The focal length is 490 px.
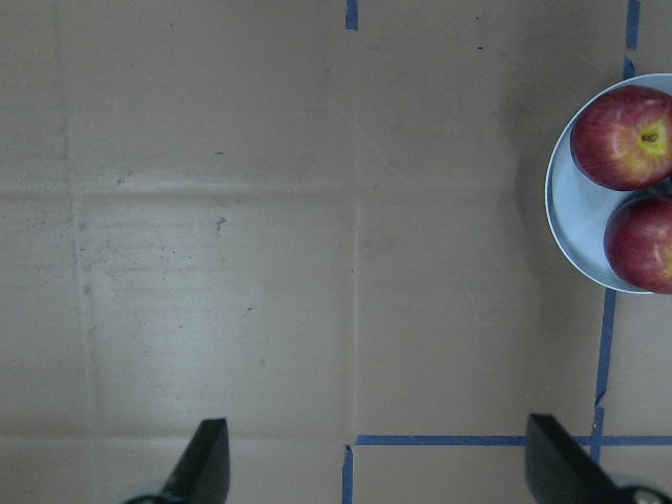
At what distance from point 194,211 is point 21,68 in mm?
188

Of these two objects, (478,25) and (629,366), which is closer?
(478,25)

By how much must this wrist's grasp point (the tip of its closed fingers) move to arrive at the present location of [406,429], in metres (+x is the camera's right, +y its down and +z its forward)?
(0.050, 0.111, 0.298)

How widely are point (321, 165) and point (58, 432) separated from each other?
0.357 meters

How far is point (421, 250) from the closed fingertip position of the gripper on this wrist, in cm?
28.5

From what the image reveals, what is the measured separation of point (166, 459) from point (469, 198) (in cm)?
37.5

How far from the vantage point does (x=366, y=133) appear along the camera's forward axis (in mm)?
417

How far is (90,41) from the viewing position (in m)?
0.407

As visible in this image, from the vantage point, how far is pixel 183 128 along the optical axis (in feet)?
1.370

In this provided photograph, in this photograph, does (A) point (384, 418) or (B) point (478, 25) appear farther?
(A) point (384, 418)

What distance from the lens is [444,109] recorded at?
1.356 ft

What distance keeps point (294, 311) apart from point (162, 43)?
256 millimetres

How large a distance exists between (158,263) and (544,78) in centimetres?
37.1

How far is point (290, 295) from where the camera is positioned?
1.441 ft

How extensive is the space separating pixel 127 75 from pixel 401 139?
0.239m

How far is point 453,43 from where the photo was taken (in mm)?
405

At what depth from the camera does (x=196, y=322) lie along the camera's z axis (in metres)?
0.444

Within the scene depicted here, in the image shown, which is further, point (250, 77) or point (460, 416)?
point (460, 416)

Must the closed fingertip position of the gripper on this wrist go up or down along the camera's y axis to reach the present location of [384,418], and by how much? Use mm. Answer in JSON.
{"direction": "down", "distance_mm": 99}

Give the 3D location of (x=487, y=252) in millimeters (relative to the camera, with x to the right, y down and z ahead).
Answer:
(129, 3, 432)

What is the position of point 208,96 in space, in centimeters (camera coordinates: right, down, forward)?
(-11.4, -13.0, 41.3)

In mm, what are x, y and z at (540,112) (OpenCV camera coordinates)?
(168, -116, 413)

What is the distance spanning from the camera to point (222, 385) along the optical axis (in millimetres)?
453

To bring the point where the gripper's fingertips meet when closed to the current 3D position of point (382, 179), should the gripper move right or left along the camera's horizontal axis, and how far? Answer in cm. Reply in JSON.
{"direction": "right", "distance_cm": 2.4}

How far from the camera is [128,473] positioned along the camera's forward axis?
46.8cm
